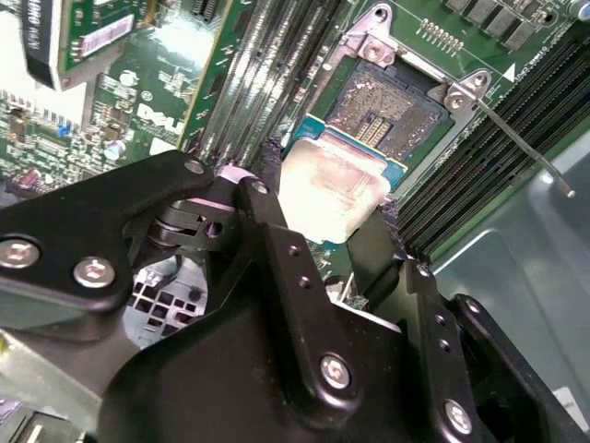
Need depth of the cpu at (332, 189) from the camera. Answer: It's about 0.142 m away.
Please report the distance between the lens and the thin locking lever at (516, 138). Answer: It's roughly 0.183 m from the lens.
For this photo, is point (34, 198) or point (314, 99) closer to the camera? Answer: Point (34, 198), by the look of it.
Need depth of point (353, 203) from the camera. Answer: Around 0.146 m.
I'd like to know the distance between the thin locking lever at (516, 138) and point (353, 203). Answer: It comes to 0.102 m.
